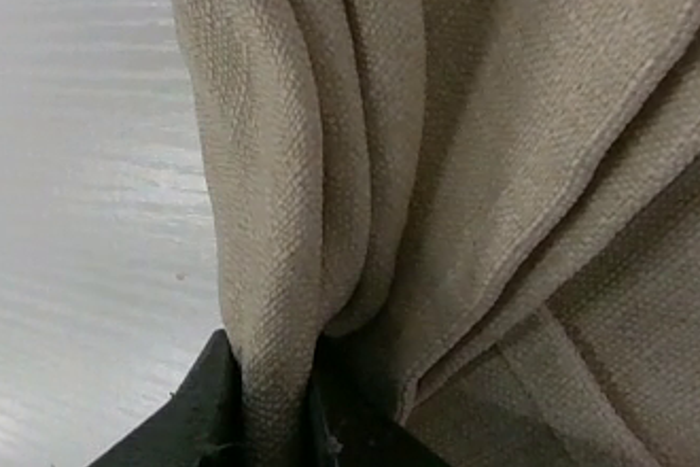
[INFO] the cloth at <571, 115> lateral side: right
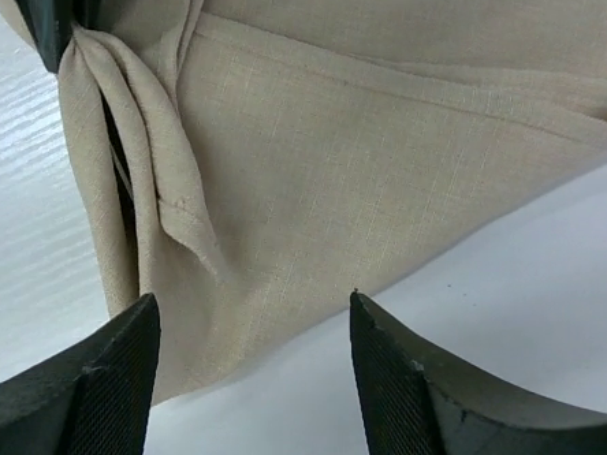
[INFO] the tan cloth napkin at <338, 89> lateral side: right
